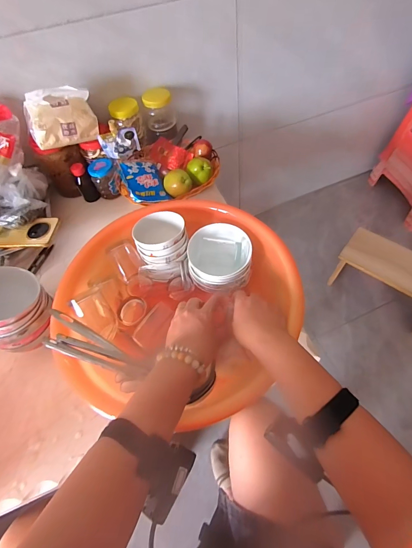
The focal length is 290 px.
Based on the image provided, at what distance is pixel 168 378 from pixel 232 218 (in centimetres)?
30.8

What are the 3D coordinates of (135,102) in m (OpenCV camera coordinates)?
(-0.172, -0.429, 0.705)

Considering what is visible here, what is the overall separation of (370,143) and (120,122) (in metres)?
1.122

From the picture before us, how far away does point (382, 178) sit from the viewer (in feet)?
4.252

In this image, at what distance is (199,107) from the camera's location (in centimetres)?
80.0

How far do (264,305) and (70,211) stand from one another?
2.069 feet

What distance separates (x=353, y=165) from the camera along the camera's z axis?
132.8 cm

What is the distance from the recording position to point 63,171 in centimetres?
73.1

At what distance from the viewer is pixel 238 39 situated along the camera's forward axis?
0.708 metres

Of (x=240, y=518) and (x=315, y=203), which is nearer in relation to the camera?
(x=240, y=518)

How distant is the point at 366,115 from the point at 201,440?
1324mm

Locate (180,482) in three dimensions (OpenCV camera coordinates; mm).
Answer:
(-26, 225, 345)

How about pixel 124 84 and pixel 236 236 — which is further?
pixel 124 84

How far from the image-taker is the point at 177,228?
523 millimetres

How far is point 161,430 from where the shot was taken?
0.327 metres

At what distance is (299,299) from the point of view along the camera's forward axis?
1.440ft

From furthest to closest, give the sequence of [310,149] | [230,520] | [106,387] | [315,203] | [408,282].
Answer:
[315,203], [310,149], [408,282], [230,520], [106,387]

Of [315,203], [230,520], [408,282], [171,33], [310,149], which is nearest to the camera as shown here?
[230,520]

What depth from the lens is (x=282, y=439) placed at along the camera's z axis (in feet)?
1.174

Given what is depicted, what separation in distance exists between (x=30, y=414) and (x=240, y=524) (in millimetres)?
374

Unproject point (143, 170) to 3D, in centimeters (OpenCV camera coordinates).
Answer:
(-15.0, -25.8, 71.1)

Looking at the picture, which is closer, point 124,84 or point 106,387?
point 106,387

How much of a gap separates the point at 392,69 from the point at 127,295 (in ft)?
3.999
